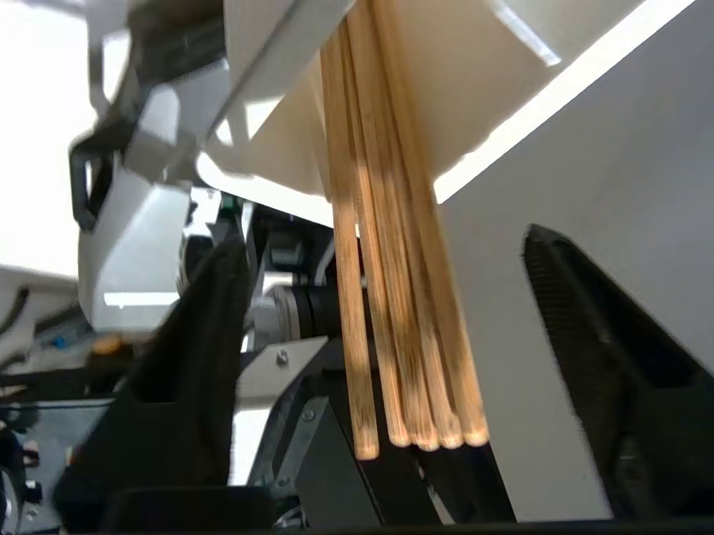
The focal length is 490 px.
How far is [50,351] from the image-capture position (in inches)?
48.45

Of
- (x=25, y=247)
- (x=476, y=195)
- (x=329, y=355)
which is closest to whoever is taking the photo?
(x=476, y=195)

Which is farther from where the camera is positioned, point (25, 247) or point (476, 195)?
point (25, 247)

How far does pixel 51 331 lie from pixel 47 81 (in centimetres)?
71.3

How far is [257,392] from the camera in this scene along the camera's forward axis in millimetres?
354

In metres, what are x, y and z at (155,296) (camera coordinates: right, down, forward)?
(-0.305, 0.045, 0.720)

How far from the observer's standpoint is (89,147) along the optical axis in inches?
20.75

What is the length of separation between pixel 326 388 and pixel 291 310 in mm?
121

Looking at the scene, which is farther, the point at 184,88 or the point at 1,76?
the point at 1,76

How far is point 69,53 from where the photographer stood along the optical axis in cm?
66.9

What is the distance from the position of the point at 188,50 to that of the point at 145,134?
0.333 ft

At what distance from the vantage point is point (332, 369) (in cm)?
38.1

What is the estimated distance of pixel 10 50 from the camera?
0.656 m

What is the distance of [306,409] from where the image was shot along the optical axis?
1.174 feet

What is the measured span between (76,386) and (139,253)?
361 millimetres

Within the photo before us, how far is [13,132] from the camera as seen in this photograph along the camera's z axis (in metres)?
0.757

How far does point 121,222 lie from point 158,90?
19.8 centimetres

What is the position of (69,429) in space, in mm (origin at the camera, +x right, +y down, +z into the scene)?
(-190, 107, 310)

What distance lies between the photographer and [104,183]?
0.583m

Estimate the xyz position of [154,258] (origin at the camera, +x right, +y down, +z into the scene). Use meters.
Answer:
(-0.278, -0.013, 0.652)

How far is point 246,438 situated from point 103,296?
455mm

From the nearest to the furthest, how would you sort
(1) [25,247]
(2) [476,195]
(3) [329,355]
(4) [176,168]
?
1. (2) [476,195]
2. (3) [329,355]
3. (4) [176,168]
4. (1) [25,247]

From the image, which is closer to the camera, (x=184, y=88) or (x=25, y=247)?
(x=184, y=88)
